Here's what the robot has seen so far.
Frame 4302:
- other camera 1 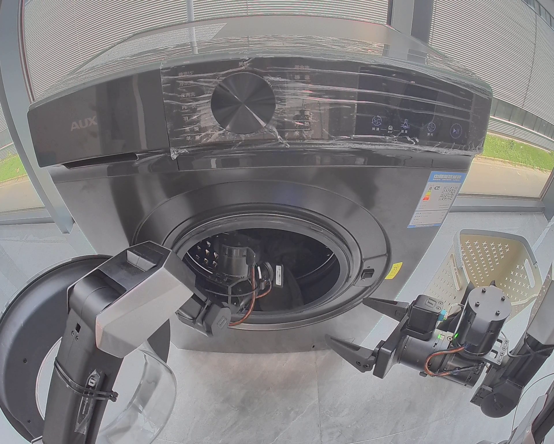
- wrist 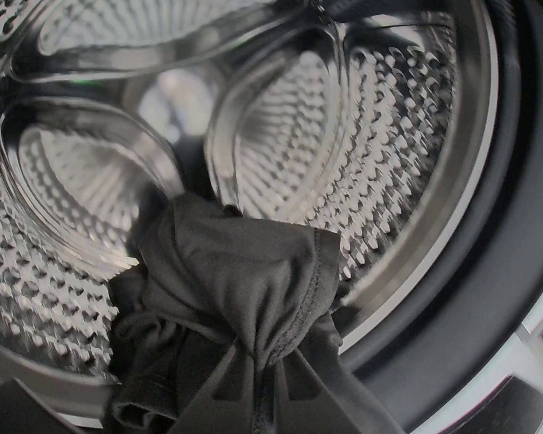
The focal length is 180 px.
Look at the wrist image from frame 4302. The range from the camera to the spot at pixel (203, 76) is 15.2 centimeters.
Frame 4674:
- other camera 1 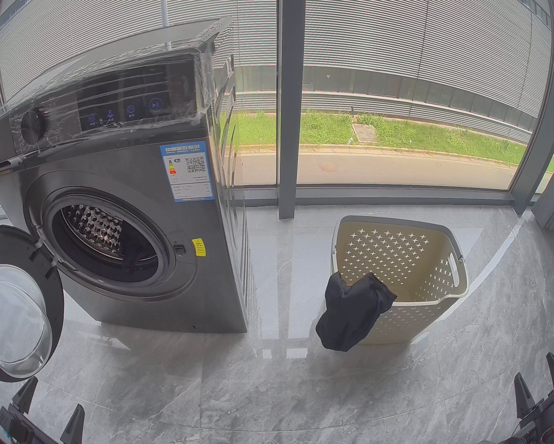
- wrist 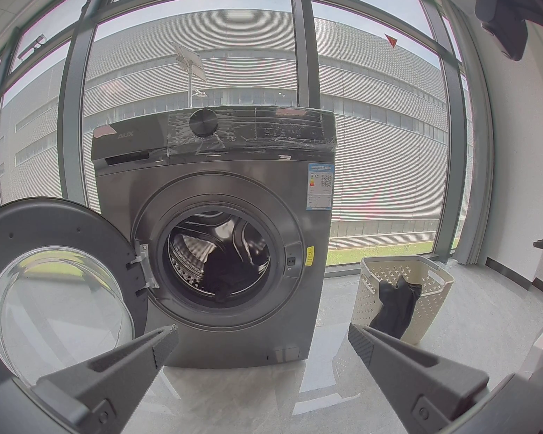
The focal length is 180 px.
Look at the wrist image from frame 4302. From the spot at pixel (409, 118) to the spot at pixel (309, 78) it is 14.7 centimeters.
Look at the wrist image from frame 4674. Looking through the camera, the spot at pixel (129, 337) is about 24.6 centimeters away.
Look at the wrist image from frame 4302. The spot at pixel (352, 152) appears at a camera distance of 26.0 centimeters.
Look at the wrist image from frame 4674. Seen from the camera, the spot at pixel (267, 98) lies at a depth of 94.5 centimeters.
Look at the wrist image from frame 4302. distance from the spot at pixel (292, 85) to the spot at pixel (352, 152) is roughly 12.9 centimeters
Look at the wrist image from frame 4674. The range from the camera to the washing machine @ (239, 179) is 39.3 centimeters.
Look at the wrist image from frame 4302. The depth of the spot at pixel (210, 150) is 19.1 centimeters.
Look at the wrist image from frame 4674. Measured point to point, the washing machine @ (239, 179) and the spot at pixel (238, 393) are 68.4 centimeters apart.
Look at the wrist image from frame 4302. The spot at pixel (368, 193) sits 23.6 centimeters from the camera.
